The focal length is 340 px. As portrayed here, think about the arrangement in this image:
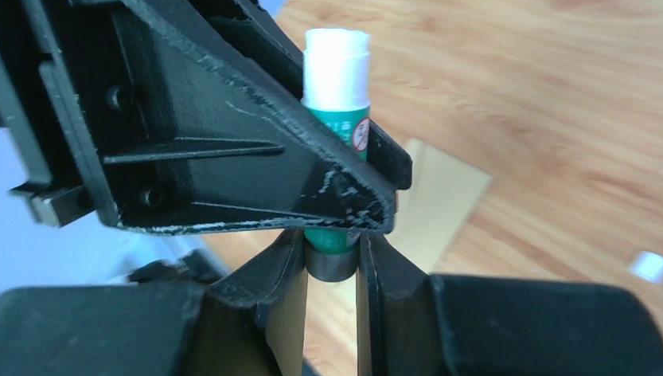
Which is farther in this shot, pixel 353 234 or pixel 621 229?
pixel 621 229

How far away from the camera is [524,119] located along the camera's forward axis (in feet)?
1.255

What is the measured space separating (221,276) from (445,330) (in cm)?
54.6

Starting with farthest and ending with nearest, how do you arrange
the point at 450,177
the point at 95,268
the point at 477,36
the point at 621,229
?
the point at 95,268
the point at 477,36
the point at 450,177
the point at 621,229

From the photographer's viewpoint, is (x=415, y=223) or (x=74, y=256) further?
(x=74, y=256)

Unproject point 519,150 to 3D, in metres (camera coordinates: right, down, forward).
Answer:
(0.209, -0.041, 0.378)

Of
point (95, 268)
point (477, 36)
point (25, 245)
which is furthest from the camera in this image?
point (95, 268)

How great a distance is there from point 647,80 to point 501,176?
0.162 metres

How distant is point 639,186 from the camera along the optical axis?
320 mm

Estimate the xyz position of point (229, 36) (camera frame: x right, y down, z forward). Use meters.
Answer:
(-0.032, -0.048, 0.107)

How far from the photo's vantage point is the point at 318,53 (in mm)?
84

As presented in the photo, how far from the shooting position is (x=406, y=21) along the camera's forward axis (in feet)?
1.610

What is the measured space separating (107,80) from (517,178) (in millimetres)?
387

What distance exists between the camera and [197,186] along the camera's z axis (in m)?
0.105

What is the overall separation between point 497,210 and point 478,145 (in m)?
0.080

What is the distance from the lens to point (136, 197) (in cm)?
10.3

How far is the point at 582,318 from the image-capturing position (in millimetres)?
32

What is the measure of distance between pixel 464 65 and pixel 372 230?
40.9 cm

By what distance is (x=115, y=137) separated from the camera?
0.095m

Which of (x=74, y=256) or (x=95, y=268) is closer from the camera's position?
(x=74, y=256)

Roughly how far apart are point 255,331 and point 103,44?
84mm

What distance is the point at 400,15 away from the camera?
1.636 ft

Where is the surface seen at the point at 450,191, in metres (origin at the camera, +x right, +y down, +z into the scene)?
(0.140, 0.004, 0.404)
